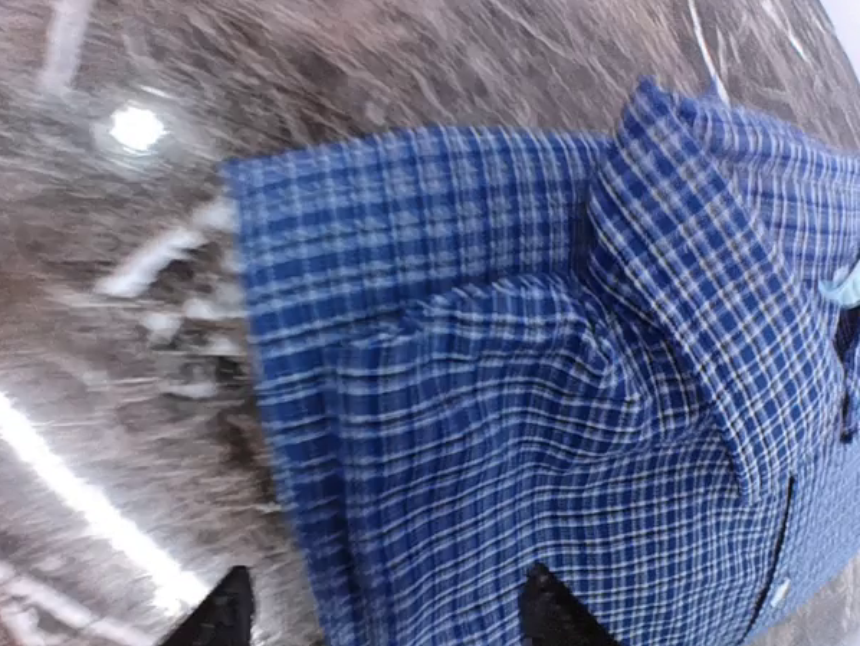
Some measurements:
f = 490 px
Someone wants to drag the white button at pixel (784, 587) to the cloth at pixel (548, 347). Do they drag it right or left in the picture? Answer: Left
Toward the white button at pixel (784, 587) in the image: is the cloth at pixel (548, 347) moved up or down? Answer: Down
